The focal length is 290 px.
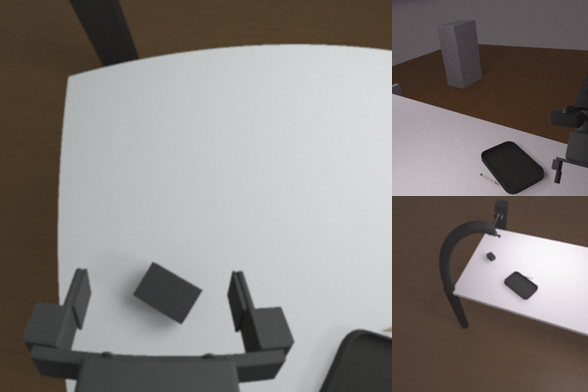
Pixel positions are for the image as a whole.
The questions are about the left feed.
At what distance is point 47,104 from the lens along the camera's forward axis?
55.81 inches

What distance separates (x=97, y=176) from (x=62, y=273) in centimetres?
15.7

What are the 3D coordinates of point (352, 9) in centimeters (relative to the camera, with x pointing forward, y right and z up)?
(156.3, 116.1, 132.3)

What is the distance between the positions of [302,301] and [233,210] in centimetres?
15.8

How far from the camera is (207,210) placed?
0.395 metres

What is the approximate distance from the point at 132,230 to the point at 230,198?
0.470 feet

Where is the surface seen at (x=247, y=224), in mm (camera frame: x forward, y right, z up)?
(387, 70, -38)

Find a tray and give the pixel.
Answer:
(380, 390)

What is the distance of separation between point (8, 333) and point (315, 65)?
1.531 meters

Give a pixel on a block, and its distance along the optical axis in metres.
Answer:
(167, 292), 0.325 metres

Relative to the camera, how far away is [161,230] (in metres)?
0.390

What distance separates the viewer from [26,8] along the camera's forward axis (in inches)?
70.84

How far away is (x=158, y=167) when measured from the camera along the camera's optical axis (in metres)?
0.418

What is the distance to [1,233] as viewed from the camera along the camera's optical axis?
1.203 metres

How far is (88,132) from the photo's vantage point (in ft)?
1.460

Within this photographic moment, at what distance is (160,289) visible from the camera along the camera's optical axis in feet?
1.071
